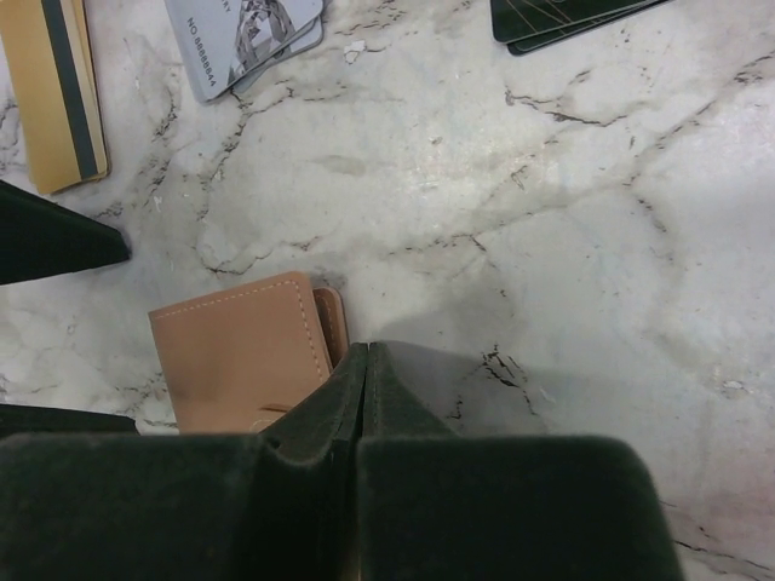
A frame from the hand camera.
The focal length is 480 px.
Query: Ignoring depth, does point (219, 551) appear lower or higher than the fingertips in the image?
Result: Lower.
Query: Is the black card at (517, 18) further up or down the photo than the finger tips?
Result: Up.
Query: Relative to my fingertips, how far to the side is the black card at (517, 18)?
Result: 3.8cm to the right.
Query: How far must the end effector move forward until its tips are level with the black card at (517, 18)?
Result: Roughly 4.6cm.
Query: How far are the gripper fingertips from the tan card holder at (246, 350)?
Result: Roughly 4.1cm.
